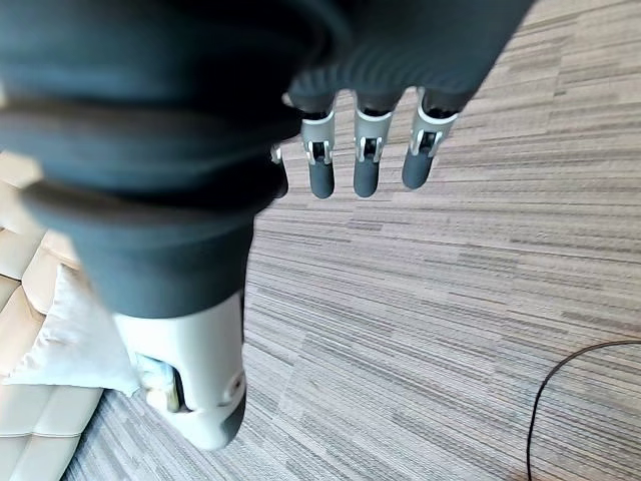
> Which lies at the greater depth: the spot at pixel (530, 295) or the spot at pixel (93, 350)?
the spot at pixel (93, 350)
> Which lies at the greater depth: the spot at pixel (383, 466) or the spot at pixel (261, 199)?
the spot at pixel (383, 466)
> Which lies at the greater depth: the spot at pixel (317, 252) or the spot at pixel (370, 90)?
the spot at pixel (317, 252)
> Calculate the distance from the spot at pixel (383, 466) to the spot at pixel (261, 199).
73.1 centimetres
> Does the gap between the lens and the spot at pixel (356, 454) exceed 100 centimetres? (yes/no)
no
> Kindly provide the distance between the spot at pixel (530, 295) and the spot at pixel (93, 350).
128.5 centimetres
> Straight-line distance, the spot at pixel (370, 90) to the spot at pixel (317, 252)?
88.7 centimetres
